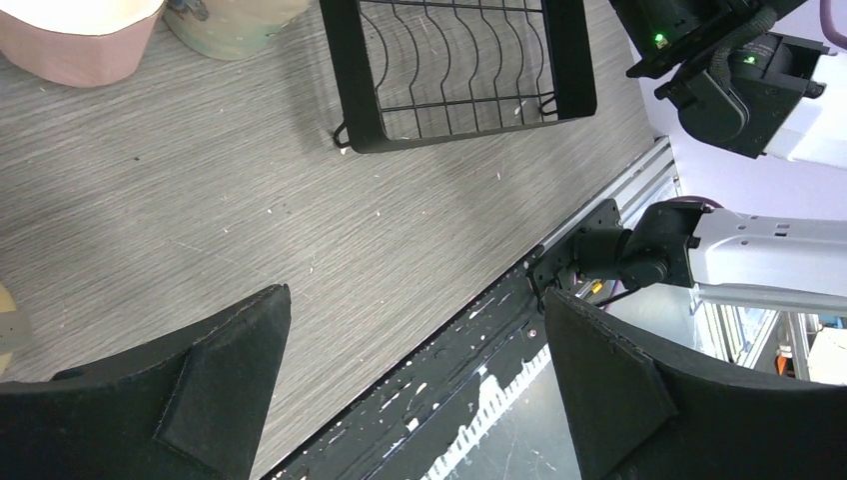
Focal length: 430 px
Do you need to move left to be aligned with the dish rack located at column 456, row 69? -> no
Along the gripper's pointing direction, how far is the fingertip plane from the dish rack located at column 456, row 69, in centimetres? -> 33.3
